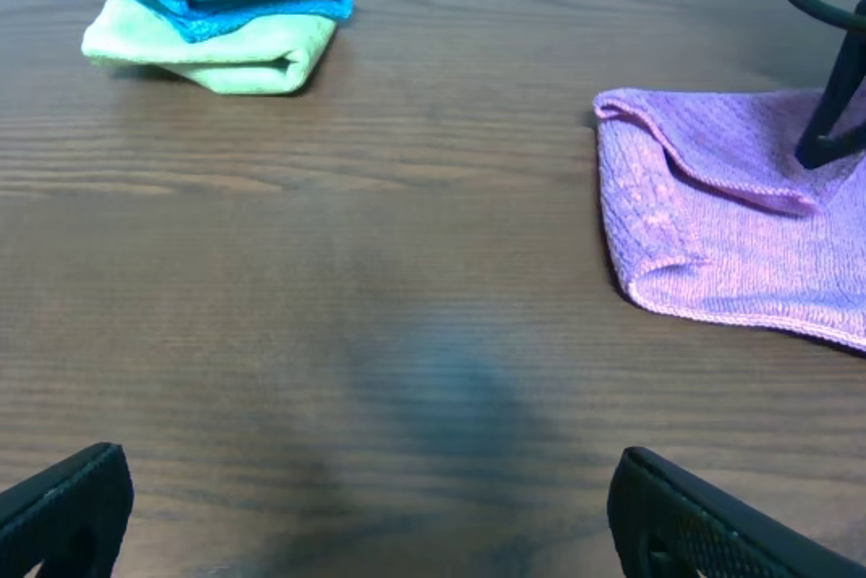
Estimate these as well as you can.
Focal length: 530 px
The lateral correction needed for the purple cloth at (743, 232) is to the right.
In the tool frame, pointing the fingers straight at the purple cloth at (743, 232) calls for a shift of 20.4cm right and 2.5cm down.
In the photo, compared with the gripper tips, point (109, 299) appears higher.
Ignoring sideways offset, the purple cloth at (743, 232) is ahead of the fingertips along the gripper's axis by 19.5cm.
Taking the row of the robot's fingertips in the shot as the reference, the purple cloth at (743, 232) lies above it.
